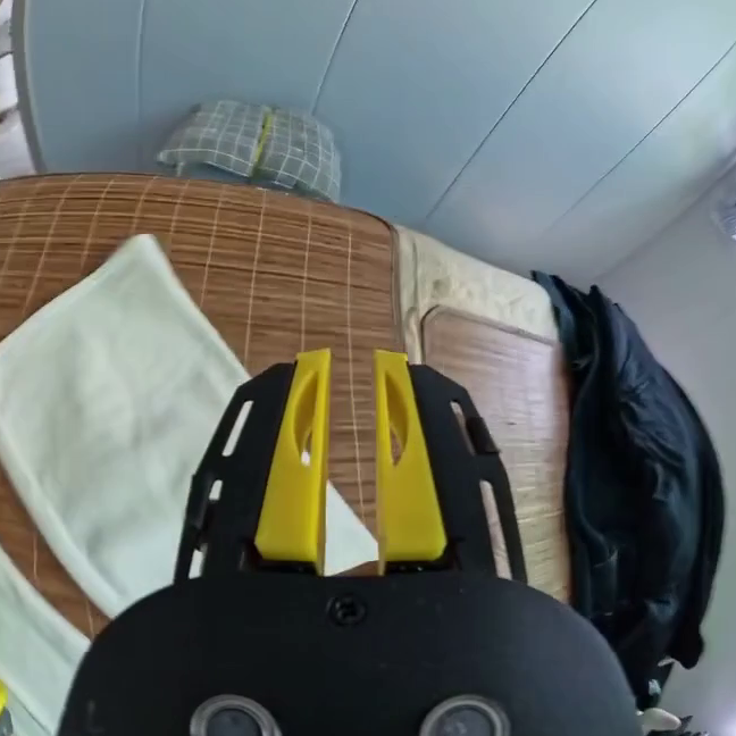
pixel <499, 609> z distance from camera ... 1.7 inches
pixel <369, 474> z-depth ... 14.6 inches
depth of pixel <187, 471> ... 11.4 inches
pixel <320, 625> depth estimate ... 1.6 inches
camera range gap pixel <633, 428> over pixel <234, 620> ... 15.6 inches
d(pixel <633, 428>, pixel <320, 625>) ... 24.4 inches
